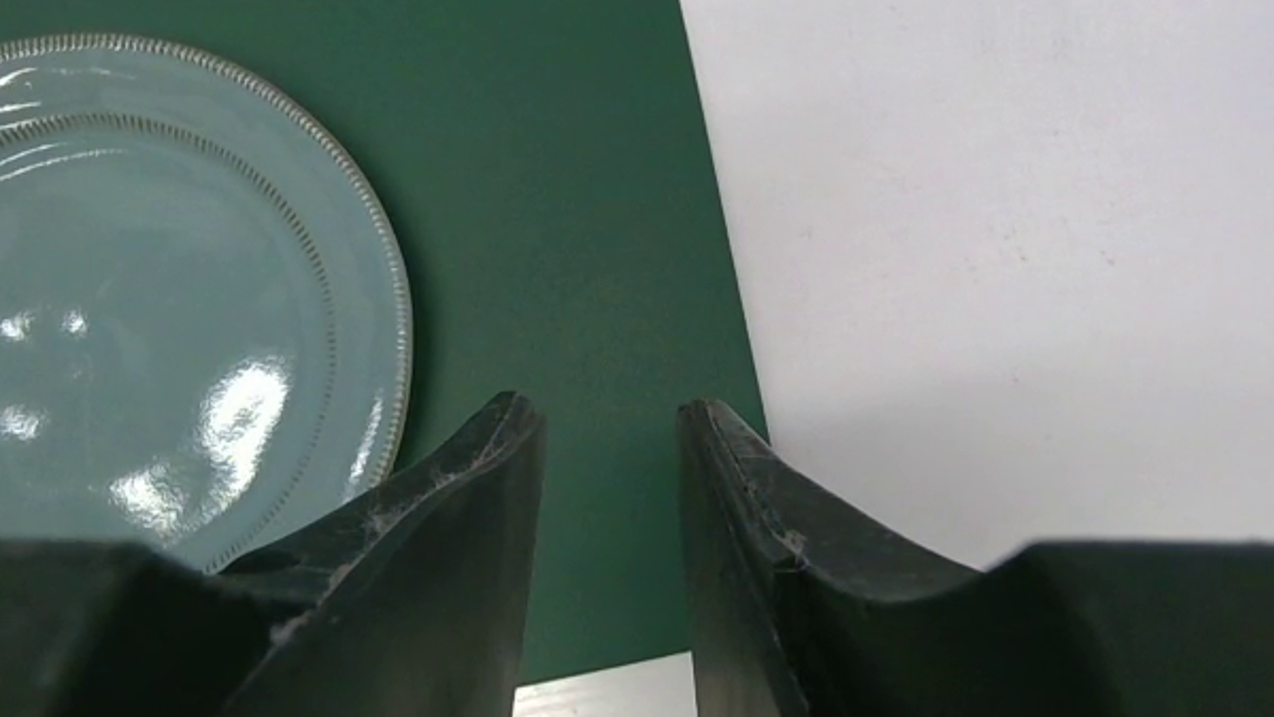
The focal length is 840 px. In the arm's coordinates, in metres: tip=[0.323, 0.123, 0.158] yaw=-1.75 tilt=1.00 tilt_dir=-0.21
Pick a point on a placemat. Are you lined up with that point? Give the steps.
Placemat: pixel (479, 30)
Going straight down, the gripper lands at: (595, 420)
Error right in the image ≈ -0.044 m
Error up in the image ≈ 0.143 m
Image right, in the arm's axes = (cos(yaw), sin(yaw)) = (cos(-1.75), sin(-1.75)) = (-0.178, -0.984)
Image up, in the arm's axes = (-sin(yaw), cos(yaw)) = (0.984, -0.178)
Move = error right · image right + error up · image up = -0.044 · (-0.178, -0.984) + 0.143 · (0.984, -0.178) = (0.149, 0.018) m
New position = tip + move = (0.323, 0.123) + (0.149, 0.018) = (0.472, 0.141) m
Length of the move = √(0.149² + 0.018²) = 0.150 m
Lined up (within 0.02 m)? 0.150 ≥ 0.02, so no
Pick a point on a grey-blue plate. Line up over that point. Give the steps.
Grey-blue plate: pixel (181, 292)
Going straight down, the gripper lands at: (595, 420)
Error right in the image ≈ -0.143 m
Error up in the image ≈ 0.042 m
Image right, in the arm's axes = (cos(yaw), sin(yaw)) = (cos(-1.75), sin(-1.75)) = (-0.178, -0.984)
Image up, in the arm's axes = (-sin(yaw), cos(yaw)) = (0.984, -0.178)
Move = error right · image right + error up · image up = -0.143 · (-0.178, -0.984) + 0.042 · (0.984, -0.178) = (0.067, 0.133) m
New position = tip + move = (0.323, 0.123) + (0.067, 0.133) = (0.390, 0.256) m
Length of the move = √(0.067² + 0.133²) = 0.149 m
Lined up before the move (within 0.02 m)? 0.149 ≥ 0.02, so no
